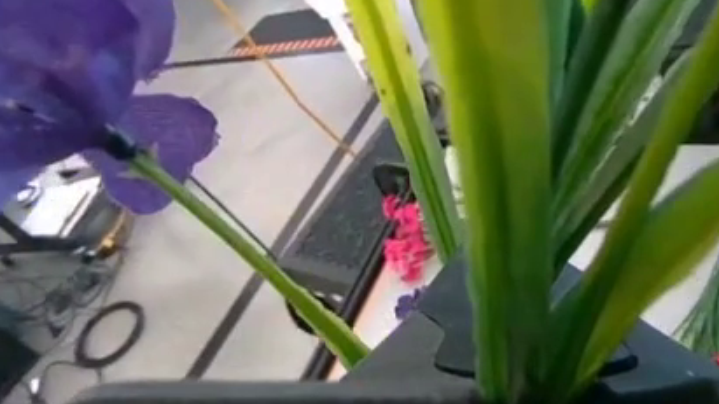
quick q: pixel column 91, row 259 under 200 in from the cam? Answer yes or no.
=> Yes.
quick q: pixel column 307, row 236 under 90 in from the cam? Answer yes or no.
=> Yes.
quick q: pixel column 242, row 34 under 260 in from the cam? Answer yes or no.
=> Yes.
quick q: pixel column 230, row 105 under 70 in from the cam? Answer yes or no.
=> No.
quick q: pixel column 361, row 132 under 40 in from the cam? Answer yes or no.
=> No.
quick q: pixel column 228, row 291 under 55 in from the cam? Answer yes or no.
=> No.
